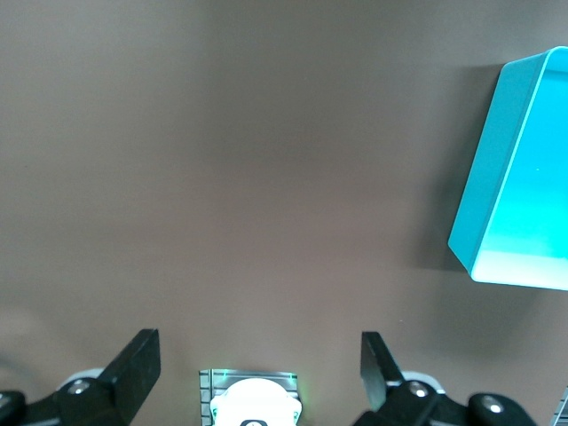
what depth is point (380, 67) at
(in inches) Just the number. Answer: 19.7
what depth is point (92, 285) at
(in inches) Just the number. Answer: 24.3
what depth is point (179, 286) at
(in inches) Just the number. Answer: 24.4
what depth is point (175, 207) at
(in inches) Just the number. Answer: 22.4
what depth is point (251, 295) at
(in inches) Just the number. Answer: 24.8
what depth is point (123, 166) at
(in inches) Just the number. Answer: 21.4
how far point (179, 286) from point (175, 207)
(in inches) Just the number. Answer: 5.9
